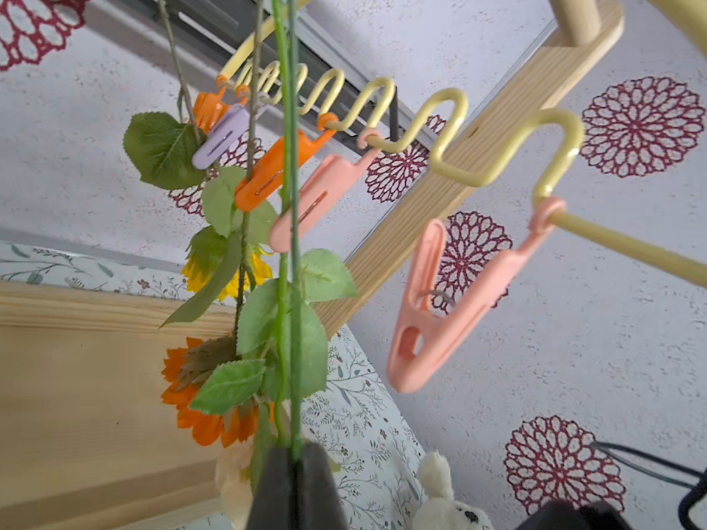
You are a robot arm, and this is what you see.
Input: At what distance from the camera does the pink clip at (318, 196) appear in centimetres?
Output: 20.5
Input: Between pixel (472, 496) and the larger salmon-pink end clip at (415, 363), which is nearer the lens?
Output: larger salmon-pink end clip at (415, 363)
Input: How far is it from the pink clip at (318, 196) over to the larger salmon-pink end clip at (415, 363) in centimetres?
Output: 9.5
Input: What's the length of the vector from pixel (472, 496) to pixel (156, 485) in centimetres?
Output: 61.2
